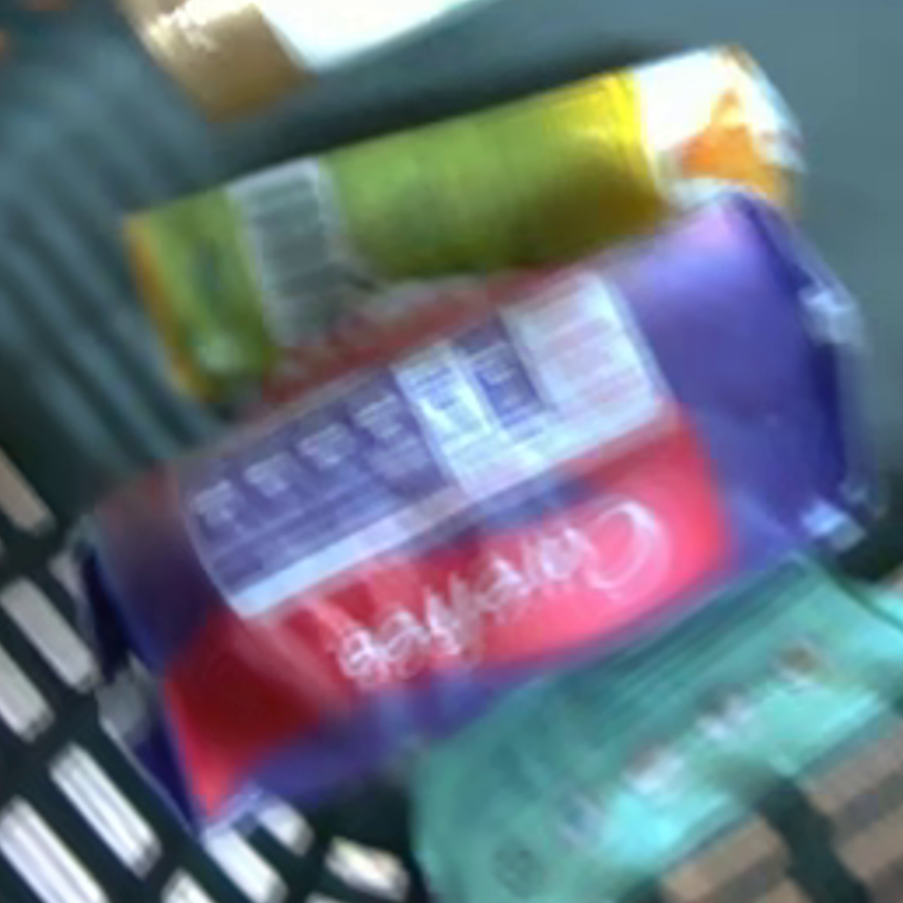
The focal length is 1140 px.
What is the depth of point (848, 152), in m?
0.284
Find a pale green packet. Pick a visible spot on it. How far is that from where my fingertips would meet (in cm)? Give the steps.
Where the fingertips would meet: at (534, 823), depth ≈ 9.5 cm
Pale green packet: at (617, 764), depth ≈ 24.3 cm
Ahead = object depth − fingertip depth = 24.3 − 9.5 = 14.8 cm
Right of the fingertips ≈ 1.6 cm
Down from the fingertips ≈ 4.0 cm
Total distance = √(ahead² + right² + down²) = √(14.8² + 1.6² + 4.0²) = 15.4 cm
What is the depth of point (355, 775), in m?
0.174
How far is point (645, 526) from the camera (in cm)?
16.8
